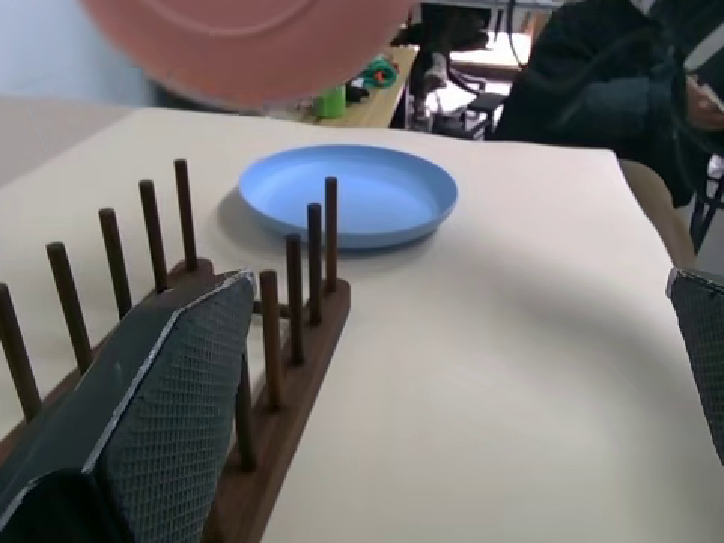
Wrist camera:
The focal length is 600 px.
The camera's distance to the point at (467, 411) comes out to thirty-three centimetres.
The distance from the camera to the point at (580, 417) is thirty-three centimetres.
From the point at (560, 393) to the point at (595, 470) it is six centimetres.
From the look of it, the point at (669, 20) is thirty-four centimetres from the camera.
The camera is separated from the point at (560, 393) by thirty-five centimetres.
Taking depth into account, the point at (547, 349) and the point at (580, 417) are six centimetres apart.
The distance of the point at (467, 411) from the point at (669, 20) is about twenty-six centimetres.
